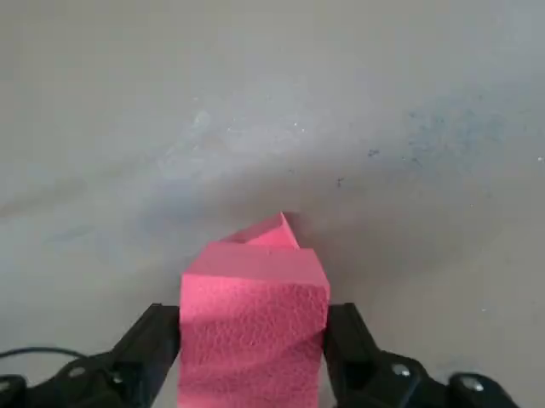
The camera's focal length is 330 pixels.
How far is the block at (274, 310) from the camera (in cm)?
12.5
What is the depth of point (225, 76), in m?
0.23
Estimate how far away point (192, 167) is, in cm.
24.2
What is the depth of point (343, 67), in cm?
23.6
